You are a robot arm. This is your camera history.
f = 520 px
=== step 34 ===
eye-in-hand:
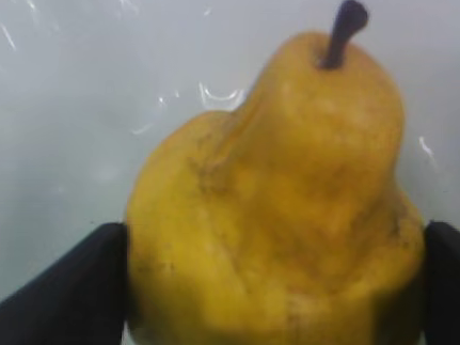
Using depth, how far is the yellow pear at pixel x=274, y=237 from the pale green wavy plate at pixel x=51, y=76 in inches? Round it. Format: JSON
{"estimate_in": 4}

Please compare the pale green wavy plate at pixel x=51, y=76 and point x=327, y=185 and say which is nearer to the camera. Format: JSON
{"estimate": "point x=327, y=185"}

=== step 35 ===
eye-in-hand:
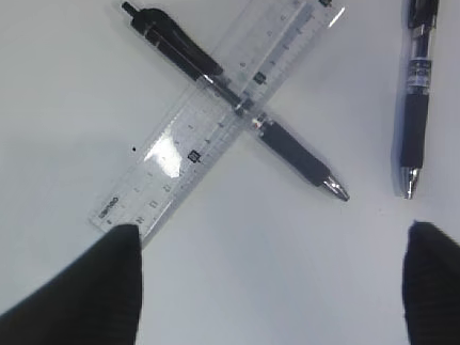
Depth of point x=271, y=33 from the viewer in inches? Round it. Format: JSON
{"estimate_in": 10}

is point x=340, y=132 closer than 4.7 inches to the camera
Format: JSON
{"estimate": false}

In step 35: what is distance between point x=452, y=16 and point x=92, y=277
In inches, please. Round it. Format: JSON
{"estimate_in": 10}

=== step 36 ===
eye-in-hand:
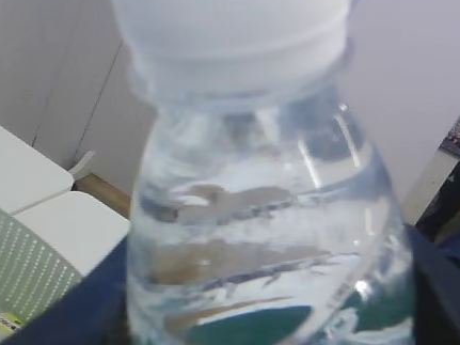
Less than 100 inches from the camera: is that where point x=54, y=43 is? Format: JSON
{"estimate": true}

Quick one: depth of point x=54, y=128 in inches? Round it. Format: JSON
{"estimate_in": 72}

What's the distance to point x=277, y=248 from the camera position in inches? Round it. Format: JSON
{"estimate_in": 3}

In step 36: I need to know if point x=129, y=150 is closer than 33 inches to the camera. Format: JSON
{"estimate": false}

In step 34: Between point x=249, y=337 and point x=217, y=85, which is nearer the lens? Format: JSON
{"estimate": "point x=249, y=337"}

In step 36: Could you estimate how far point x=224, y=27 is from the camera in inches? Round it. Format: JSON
{"estimate_in": 3}

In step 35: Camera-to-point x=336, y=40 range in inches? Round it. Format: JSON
{"estimate_in": 11}

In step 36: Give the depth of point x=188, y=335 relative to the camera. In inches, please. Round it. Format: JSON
{"estimate_in": 3}

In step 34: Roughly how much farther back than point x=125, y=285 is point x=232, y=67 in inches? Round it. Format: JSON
{"estimate_in": 2}

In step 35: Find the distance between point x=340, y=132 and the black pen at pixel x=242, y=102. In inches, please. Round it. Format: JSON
{"estimate_in": 2}

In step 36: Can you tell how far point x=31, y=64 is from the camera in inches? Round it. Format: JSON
{"estimate_in": 60}

